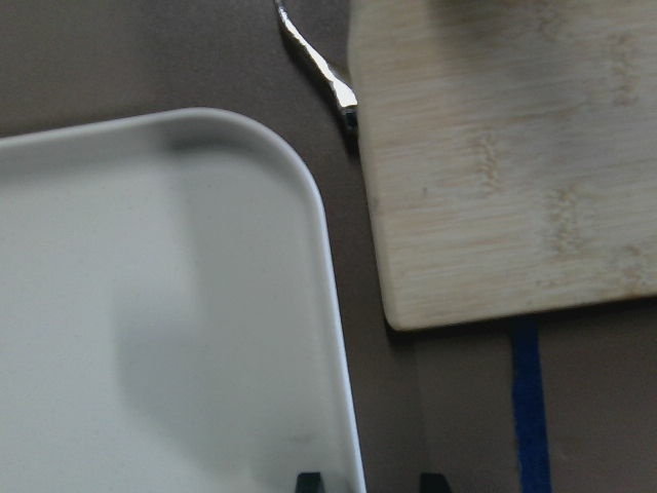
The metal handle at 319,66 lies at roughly 13.8 cm from the camera.
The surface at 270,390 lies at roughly 15.0 cm from the camera.
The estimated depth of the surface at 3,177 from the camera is 14.6 cm.
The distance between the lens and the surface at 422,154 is 12.9 cm.
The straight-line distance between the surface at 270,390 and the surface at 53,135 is 10.3 cm.
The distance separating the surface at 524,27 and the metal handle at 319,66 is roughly 5.6 cm.
